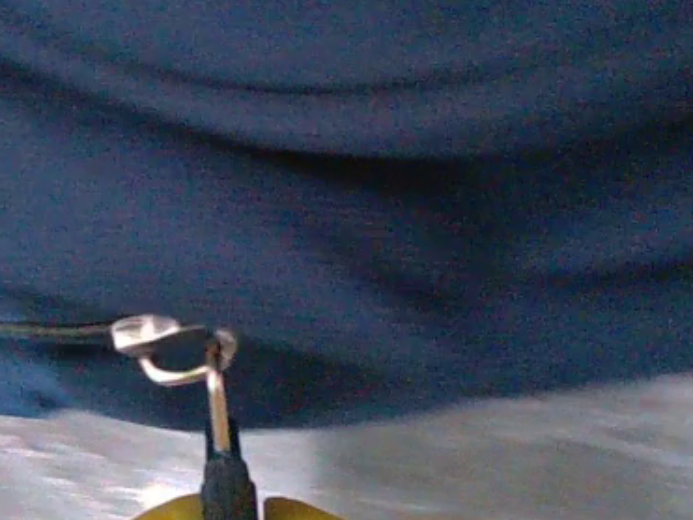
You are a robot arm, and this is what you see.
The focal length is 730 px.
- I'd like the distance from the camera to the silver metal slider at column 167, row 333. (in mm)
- 90 millimeters
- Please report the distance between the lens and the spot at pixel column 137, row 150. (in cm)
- 8.9 centimeters
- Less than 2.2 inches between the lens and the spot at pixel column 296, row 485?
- no
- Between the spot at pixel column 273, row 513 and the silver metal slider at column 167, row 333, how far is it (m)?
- 0.025 meters
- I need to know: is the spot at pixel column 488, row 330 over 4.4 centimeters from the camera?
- yes
